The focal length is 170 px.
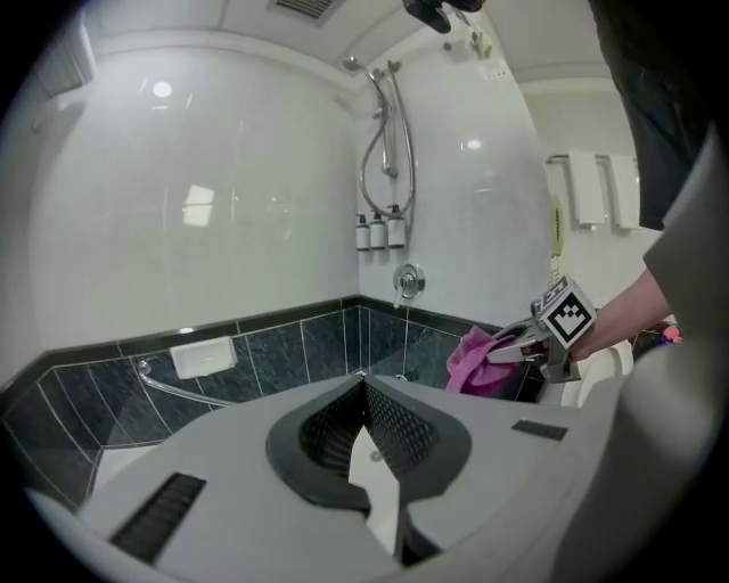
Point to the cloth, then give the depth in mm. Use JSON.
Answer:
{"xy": [477, 363], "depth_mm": 244}

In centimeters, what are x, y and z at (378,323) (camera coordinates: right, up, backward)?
(9.5, -17.6, -83.1)

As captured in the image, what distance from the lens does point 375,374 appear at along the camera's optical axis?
0.905 meters

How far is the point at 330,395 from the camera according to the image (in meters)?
0.082

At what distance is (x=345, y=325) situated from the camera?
88.5 cm

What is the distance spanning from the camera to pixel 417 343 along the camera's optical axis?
0.666 meters

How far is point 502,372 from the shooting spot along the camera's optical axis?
0.738ft

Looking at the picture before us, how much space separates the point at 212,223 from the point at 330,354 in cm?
76.2

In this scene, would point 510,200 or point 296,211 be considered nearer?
point 510,200

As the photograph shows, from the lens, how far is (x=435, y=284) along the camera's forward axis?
57.7 centimetres

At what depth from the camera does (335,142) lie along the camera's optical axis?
0.690 meters

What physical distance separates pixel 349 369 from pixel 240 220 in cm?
90.1

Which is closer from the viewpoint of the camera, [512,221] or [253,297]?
[512,221]

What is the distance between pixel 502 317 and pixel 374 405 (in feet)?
1.704

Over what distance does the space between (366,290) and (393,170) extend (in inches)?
22.26

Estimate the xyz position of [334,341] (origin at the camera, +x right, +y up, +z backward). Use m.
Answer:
(-0.127, -0.268, -0.847)

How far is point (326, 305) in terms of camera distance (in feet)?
2.601

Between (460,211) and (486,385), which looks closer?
(486,385)
